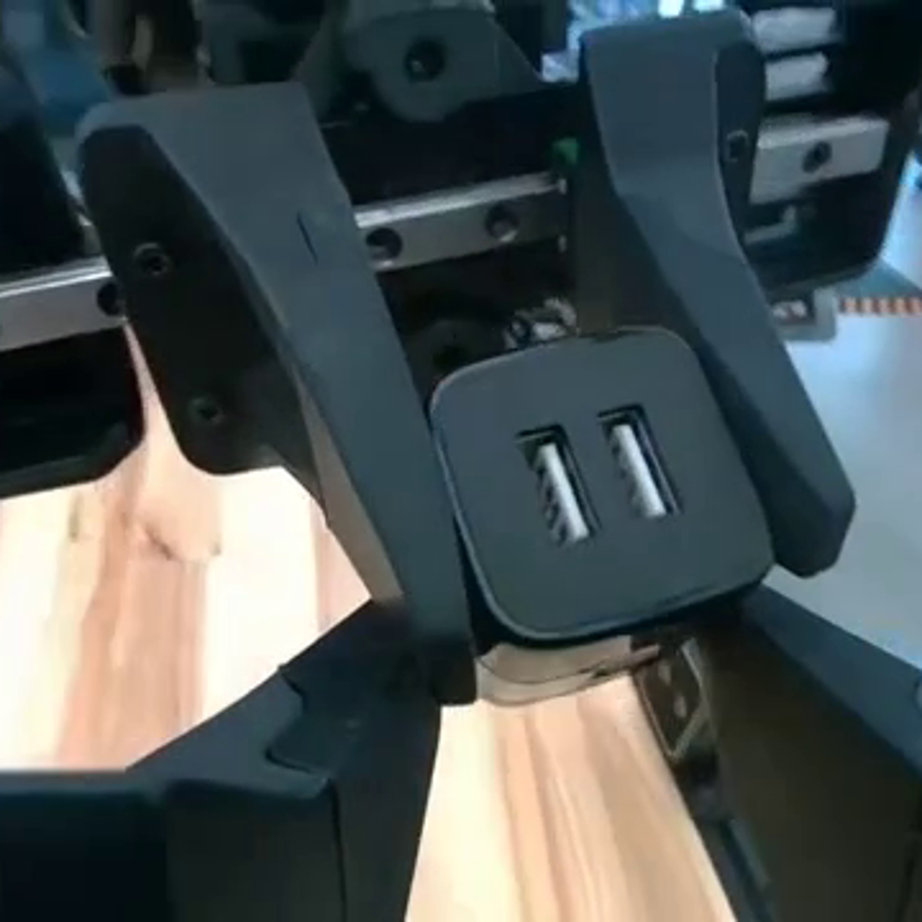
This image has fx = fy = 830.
- Along the hand's up/down axis, how far is the black USB charger block at (598, 513) from the gripper's pointing line?
- up 2.3 cm
- what is distance of the black USB charger block at (598, 513) to the camera
- 8.2 cm
